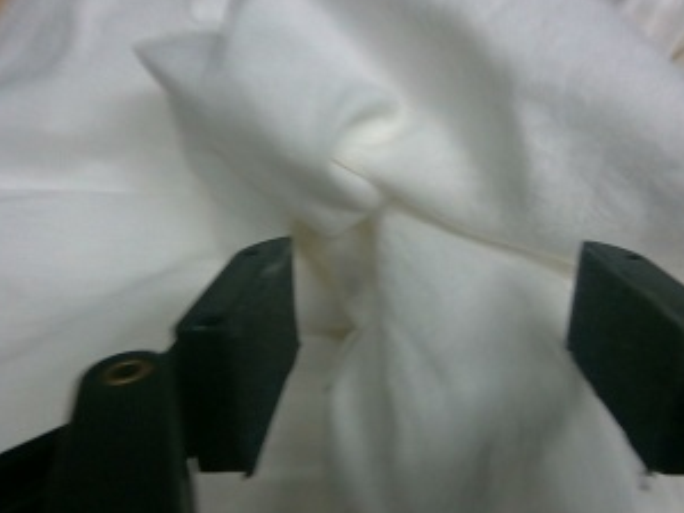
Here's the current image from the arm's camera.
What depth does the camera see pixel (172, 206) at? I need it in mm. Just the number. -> 199
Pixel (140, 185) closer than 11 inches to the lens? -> Yes.
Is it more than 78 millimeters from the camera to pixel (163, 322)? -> Yes.
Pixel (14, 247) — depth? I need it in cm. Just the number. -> 18.4
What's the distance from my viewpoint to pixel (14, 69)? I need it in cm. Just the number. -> 22.4
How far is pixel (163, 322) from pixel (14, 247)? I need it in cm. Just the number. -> 6.1
